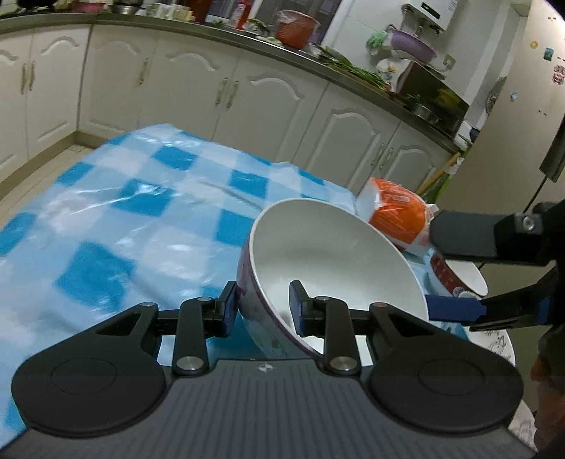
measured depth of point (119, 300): 0.147 m
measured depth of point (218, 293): 0.187 m
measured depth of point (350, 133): 1.077 m
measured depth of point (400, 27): 1.076 m
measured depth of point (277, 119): 1.049 m
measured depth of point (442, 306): 0.141 m
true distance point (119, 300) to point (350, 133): 1.126 m
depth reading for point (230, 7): 1.136 m
